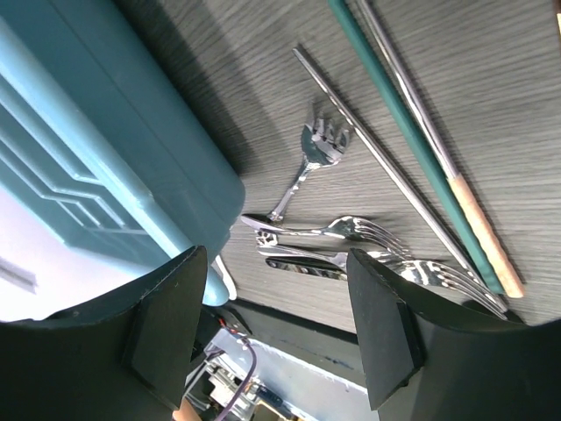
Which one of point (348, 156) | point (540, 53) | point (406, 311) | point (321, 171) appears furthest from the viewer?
point (321, 171)

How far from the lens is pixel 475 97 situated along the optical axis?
0.430 feet

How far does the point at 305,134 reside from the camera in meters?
0.20

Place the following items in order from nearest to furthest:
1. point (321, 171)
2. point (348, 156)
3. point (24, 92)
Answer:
point (24, 92) → point (348, 156) → point (321, 171)

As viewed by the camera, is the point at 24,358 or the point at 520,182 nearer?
the point at 24,358

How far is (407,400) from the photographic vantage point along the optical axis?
0.08 metres

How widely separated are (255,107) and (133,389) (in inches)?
6.57

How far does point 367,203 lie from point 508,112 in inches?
3.63

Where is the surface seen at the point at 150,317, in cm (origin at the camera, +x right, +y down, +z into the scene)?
(-3.3, 2.7, 8.5)

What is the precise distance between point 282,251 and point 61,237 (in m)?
0.43

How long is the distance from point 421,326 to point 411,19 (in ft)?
0.36

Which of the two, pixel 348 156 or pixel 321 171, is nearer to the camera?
pixel 348 156

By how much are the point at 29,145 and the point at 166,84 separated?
20.6 cm

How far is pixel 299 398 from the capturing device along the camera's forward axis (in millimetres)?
753

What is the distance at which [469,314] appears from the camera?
2.96 inches

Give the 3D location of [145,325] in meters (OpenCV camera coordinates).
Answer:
(-0.033, 0.028, 0.082)

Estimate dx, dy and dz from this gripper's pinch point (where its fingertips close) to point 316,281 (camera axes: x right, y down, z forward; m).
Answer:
(0.035, 0.048, 0.170)

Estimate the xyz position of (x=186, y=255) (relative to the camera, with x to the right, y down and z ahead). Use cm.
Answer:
(-3.5, 1.7, 12.7)

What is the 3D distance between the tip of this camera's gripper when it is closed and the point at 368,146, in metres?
0.07

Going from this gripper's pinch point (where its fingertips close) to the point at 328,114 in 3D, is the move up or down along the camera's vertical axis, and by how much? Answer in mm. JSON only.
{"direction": "up", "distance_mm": 68}

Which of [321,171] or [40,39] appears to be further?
[321,171]

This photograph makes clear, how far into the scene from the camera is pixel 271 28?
0.16 m

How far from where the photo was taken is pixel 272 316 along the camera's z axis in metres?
0.47

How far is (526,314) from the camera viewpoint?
0.631 ft

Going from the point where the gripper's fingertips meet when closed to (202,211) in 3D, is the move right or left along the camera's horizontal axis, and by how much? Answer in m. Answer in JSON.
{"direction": "left", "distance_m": 0.045}

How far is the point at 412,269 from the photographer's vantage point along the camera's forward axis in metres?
0.22

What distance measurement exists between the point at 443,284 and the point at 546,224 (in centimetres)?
7.8
